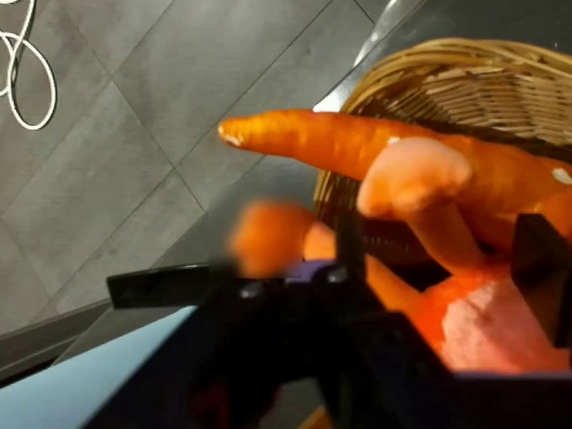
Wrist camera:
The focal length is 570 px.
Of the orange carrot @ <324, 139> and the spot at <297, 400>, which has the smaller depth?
the orange carrot @ <324, 139>
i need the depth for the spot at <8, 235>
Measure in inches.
70.7 inches
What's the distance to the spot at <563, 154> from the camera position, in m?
0.208 meters
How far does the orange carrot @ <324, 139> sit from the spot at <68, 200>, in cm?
158.4 centimeters
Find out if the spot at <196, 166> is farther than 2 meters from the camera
no
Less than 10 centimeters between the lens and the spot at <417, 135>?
no
